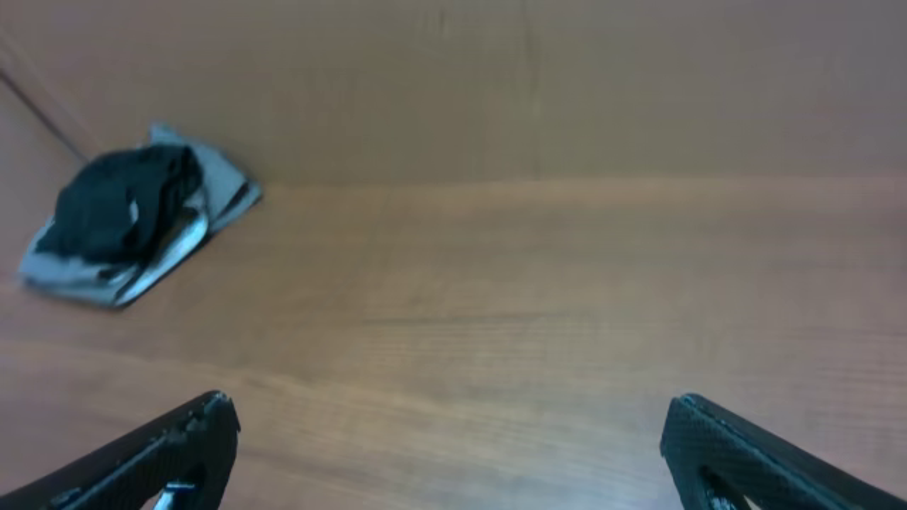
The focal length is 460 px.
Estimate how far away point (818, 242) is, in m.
0.459
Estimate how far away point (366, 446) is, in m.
0.380
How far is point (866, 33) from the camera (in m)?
0.452
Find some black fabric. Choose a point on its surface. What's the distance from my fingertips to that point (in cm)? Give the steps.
Where the fingertips would meet: at (448, 421), depth ≈ 9.5 cm
Black fabric: at (143, 179), depth ≈ 65.4 cm
Forward = object depth - fingertip depth = 65.4 - 9.5 = 55.9 cm
Right of the fingertips ≈ -43.8 cm
Down from the fingertips ≈ -14.1 cm
Straight-line distance = √(forward² + right² + down²) = √(55.9² + (-43.8)² + (-14.1)²) = 72.4 cm
